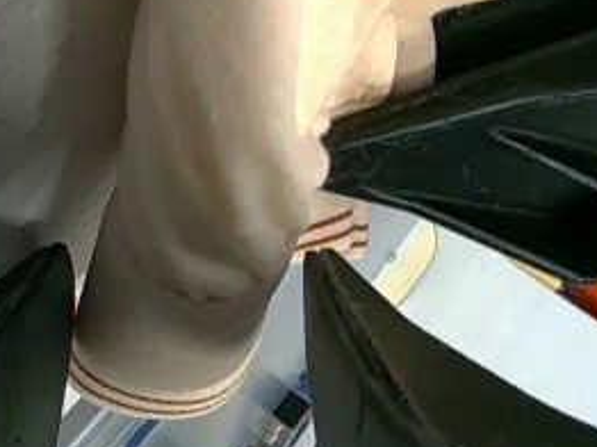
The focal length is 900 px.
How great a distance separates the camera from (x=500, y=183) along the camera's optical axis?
0.191m

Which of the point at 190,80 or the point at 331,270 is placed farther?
the point at 331,270

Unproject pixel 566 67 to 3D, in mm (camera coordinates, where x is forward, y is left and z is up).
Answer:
(168, -49, 29)

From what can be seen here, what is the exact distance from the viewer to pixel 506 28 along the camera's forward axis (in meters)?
0.180

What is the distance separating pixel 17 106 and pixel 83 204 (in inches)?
1.59

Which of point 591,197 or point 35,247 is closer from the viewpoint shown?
point 35,247

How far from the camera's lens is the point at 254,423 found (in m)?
0.748

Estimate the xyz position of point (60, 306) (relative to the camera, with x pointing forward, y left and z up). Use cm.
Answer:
(13.4, 3.6, -1.3)

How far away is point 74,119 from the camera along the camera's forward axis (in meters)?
0.125

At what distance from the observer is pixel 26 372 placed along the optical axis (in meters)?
0.112

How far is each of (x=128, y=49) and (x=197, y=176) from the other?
0.022m

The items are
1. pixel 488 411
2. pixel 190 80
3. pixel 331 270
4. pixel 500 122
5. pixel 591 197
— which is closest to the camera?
pixel 488 411

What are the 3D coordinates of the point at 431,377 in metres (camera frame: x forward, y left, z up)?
(0.094, -0.013, -0.015)

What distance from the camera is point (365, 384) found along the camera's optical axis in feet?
0.302

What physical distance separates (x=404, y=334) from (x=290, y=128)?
0.031 metres

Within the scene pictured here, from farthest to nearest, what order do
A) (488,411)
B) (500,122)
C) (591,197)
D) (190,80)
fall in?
(591,197) → (500,122) → (190,80) → (488,411)

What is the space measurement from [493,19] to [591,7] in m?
0.021

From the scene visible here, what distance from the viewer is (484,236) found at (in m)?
0.199

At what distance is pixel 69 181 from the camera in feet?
0.452

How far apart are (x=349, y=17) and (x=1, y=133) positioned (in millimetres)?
47

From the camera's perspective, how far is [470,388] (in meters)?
0.091

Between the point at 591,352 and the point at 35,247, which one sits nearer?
the point at 35,247

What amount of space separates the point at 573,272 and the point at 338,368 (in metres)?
0.110
